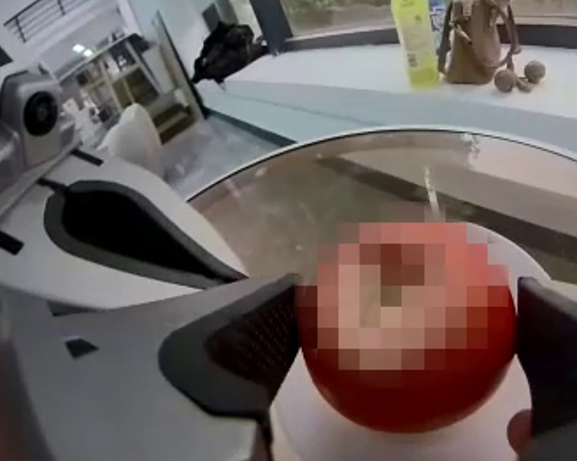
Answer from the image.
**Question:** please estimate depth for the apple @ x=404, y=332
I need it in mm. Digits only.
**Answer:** 69

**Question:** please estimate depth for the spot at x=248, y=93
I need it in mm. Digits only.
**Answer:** 1243

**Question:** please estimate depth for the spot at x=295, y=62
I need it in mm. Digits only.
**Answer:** 999

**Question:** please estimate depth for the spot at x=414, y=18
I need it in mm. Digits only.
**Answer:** 333

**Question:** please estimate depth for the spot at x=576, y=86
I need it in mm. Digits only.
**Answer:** 220

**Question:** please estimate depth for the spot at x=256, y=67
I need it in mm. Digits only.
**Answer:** 1271

